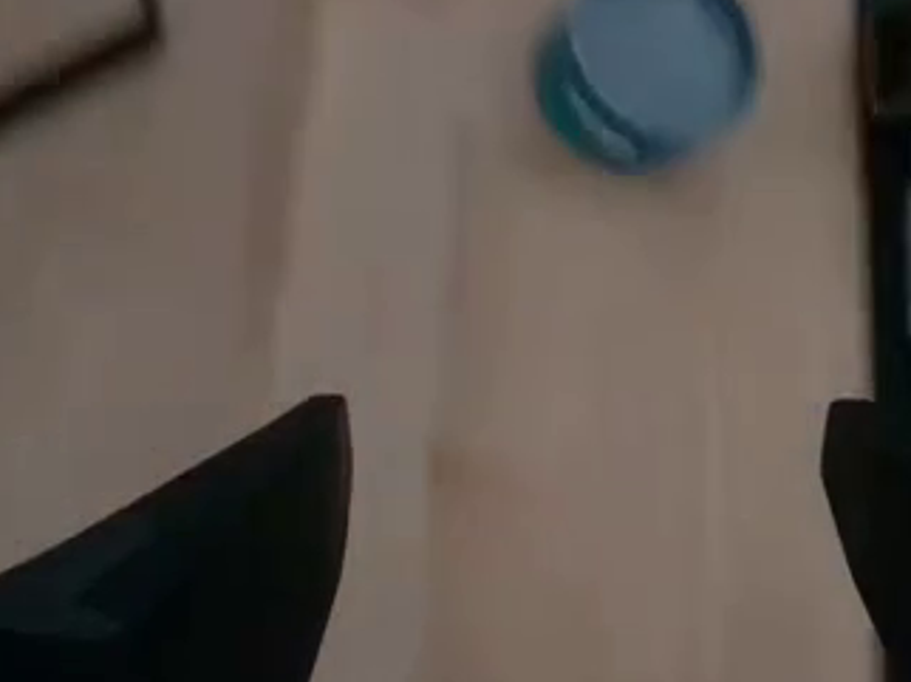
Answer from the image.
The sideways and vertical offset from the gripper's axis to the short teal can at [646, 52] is 28 mm right and 28 mm up.
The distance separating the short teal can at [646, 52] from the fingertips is 191 mm.
